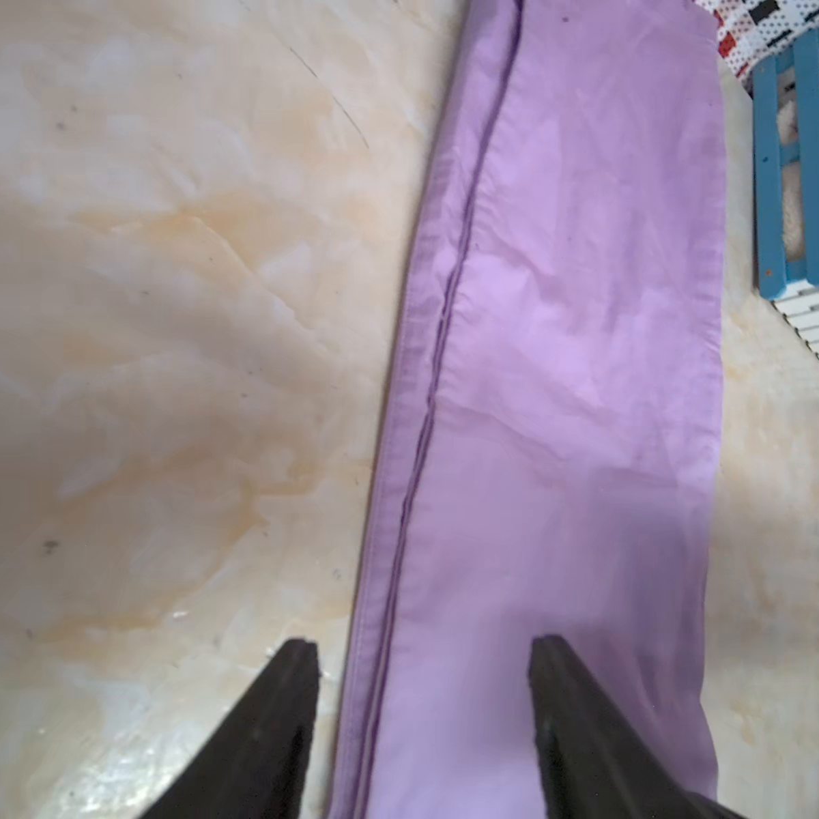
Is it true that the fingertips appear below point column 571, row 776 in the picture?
No.
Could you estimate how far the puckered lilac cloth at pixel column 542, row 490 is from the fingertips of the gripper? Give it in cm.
14.2 cm.
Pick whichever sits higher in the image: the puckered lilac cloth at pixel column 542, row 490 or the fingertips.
The puckered lilac cloth at pixel column 542, row 490.
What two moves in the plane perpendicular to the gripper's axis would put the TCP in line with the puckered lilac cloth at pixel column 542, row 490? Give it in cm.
6.0 cm to the right / 4.8 cm down.
